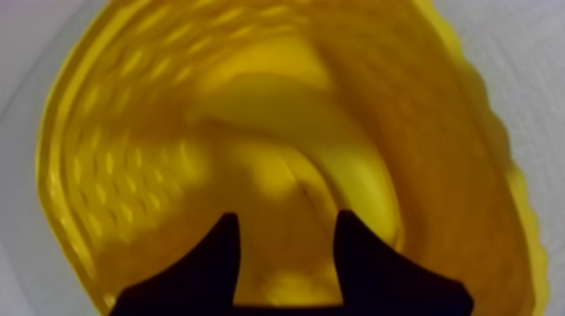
The surface at (514,181) — depth? Measure in mm. Format: JSON
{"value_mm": 179}
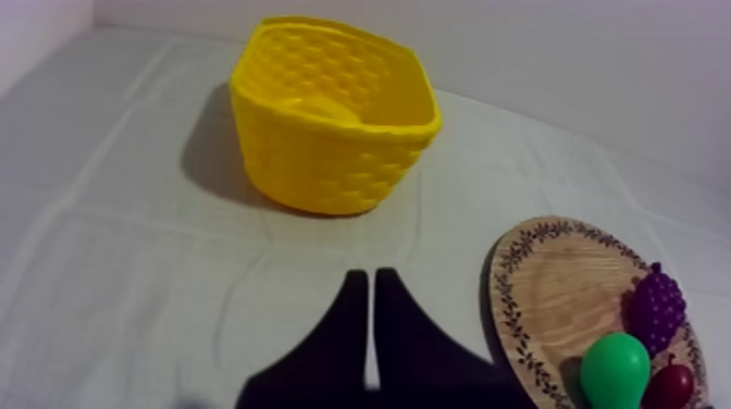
The surface at (243,239) — depth? Measure in mm. Format: JSON
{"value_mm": 355}
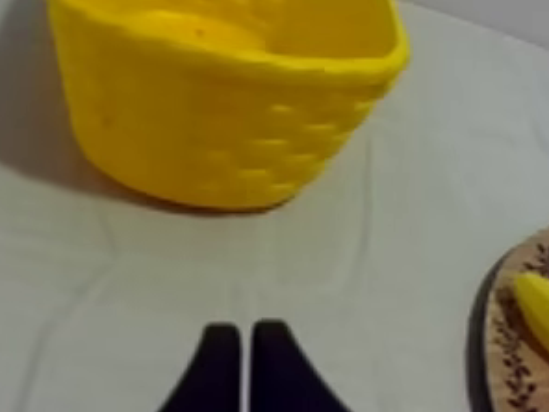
The surface at (151,236) — depth? Measure in mm. Format: JSON
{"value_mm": 379}
